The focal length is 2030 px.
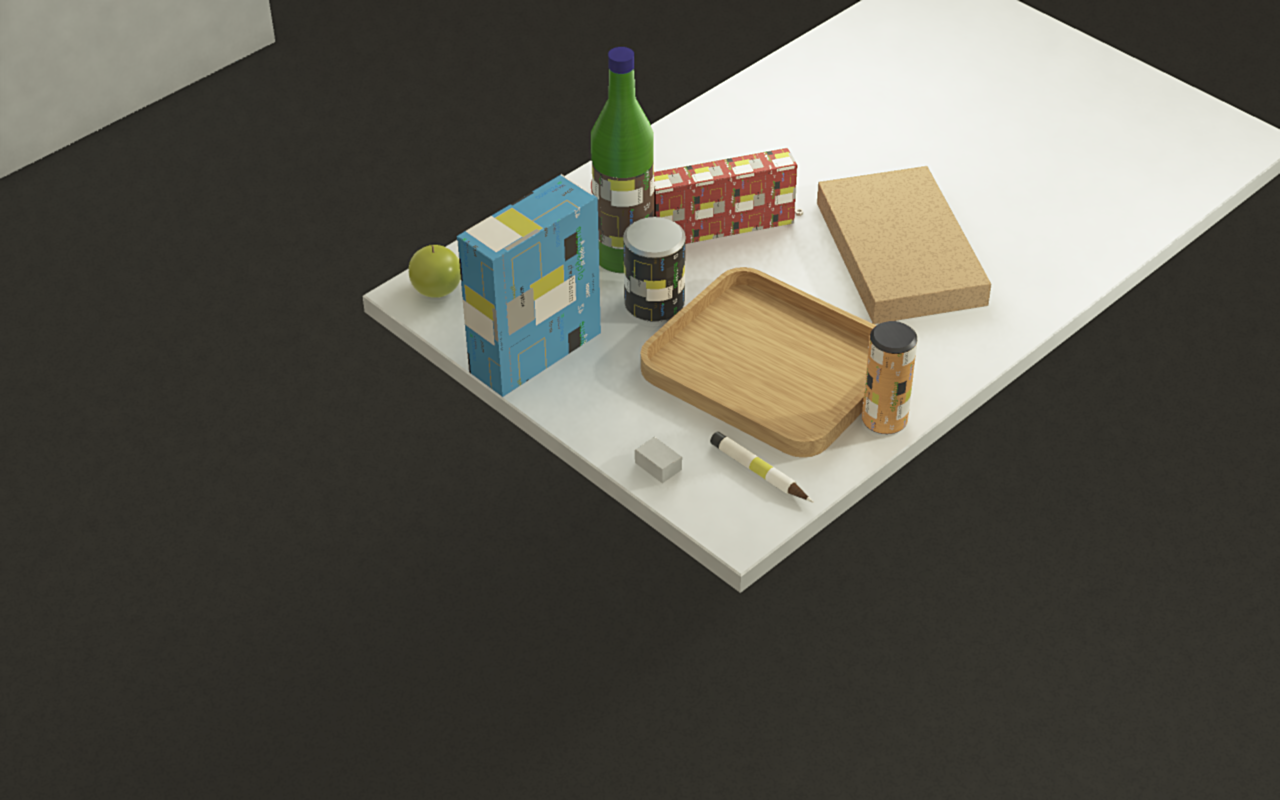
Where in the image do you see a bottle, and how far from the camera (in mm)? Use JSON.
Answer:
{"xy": [621, 161], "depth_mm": 2409}

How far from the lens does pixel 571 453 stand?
2312 mm

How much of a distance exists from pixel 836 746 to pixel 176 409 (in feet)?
4.026

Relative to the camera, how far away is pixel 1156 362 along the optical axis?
3358mm

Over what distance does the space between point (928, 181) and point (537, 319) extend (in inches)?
23.01

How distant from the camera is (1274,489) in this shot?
3.148 meters

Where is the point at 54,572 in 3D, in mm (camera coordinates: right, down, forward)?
(-879, 259, 3041)

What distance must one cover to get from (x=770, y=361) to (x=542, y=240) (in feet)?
1.070

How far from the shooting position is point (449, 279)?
97.06 inches

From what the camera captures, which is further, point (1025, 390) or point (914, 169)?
point (1025, 390)

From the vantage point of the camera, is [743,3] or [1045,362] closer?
[1045,362]

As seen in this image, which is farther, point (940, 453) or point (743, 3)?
point (743, 3)

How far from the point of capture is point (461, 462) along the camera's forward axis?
3.201 metres

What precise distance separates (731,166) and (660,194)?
0.330 feet

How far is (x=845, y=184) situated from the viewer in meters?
2.597

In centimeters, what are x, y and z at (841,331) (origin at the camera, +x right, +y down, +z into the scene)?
(24.3, -8.3, 244.6)

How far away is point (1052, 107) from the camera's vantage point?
9.110ft

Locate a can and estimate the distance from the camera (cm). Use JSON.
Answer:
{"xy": [889, 377], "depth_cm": 225.6}

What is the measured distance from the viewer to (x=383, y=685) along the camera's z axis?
2.883 m
